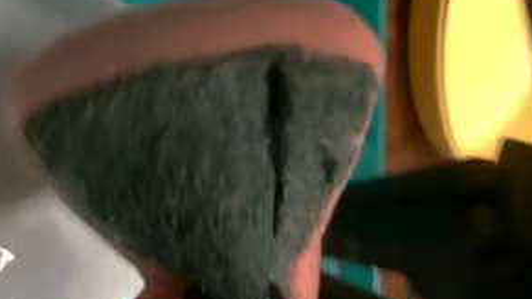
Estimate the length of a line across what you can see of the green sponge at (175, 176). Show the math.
Actual size ≈ 3.7 cm
Opposite edges: (125, 248), (266, 47)
Apparent size = √((266 − 125)² + (248 − 47)²) = 246 px
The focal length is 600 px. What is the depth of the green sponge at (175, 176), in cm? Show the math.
Distance = focal length × actual size ÷ apparent size = 600 × 3.7 ÷ 246 = 9.0 cm
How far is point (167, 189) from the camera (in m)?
0.086
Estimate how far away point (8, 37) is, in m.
0.134
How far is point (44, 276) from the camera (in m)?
0.153
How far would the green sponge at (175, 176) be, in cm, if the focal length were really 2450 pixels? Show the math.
Distance = focal length × actual size ÷ apparent size = 2450 × 3.7 ÷ 246 = 36.8 cm
